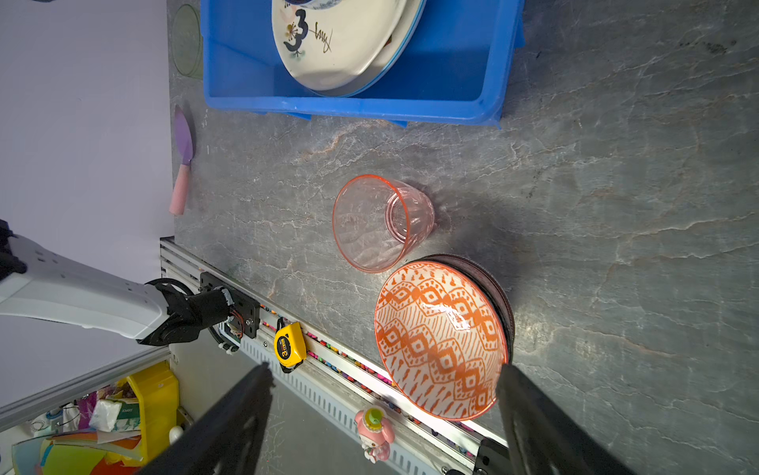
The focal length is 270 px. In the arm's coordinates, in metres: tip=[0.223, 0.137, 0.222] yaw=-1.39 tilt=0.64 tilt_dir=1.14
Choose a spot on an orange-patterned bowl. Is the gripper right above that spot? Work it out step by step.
Orange-patterned bowl: at (441, 317)
Where the gripper would land: (465, 284)
Offset right in the picture ≈ -0.034 m
Offset up in the picture ≈ -0.052 m
Picture right, in the arm's axes = (cos(yaw), sin(yaw)) = (cos(-1.39), sin(-1.39)) = (0.180, -0.984)
Picture up, in the arm's axes = (-sin(yaw), cos(yaw)) = (0.984, 0.180)
Move = offset right · picture right + offset up · picture up = -0.034 · (0.180, -0.984) + (-0.052) · (0.984, 0.180) = (-0.057, 0.024) m
Goal = tip + move = (0.223, 0.137) + (-0.057, 0.024) = (0.166, 0.161) m
Distance to move = √((-0.057)² + 0.024²) = 0.062 m
Lined up (within 0.02 m)? 0.062 ≥ 0.02, so no
